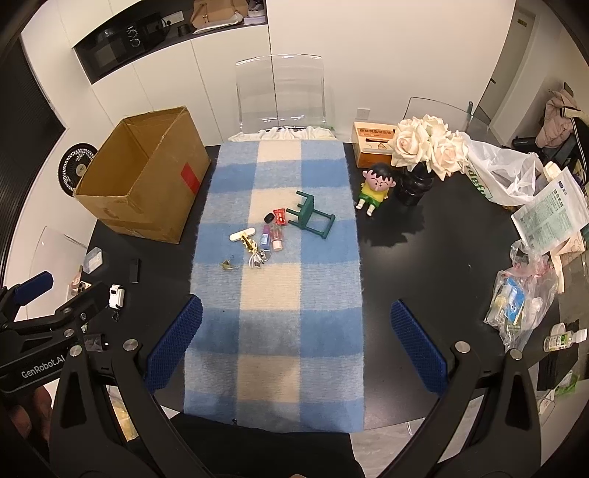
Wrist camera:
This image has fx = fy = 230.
Is the spot at pixel (457,215) further away from the camera than the spot at pixel (406,130)? True or false?

True.

Which is closer: the spot at pixel (399,277), the spot at pixel (454,161)?

spot at pixel (454,161)

does the camera sit more than 30 cm from the spot at pixel (471,323)
True or false?

True.

From where the camera sits, does the spot at pixel (408,215) lie nearer than the spot at pixel (311,111)? True or false?

True.

The spot at pixel (454,161) is how far from the spot at pixel (471,323) (centimetres)? Just the number.

39

